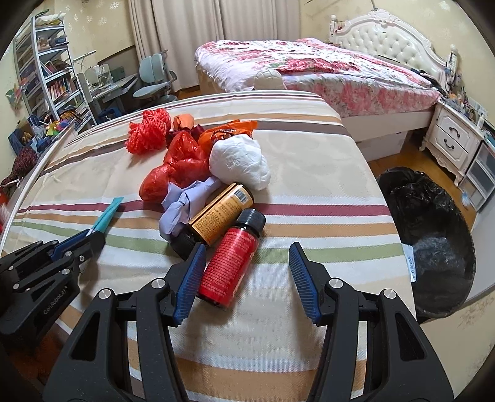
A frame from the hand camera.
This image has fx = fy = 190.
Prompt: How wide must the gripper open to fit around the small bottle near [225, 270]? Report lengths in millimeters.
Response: 22 millimeters

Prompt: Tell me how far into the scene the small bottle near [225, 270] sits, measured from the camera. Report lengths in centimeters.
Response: 11 centimeters

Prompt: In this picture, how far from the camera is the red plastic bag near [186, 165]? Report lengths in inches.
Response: 6 inches

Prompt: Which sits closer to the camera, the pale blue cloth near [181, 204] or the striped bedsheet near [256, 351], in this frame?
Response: The striped bedsheet

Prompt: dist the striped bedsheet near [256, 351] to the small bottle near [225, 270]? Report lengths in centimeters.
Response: 6 centimeters

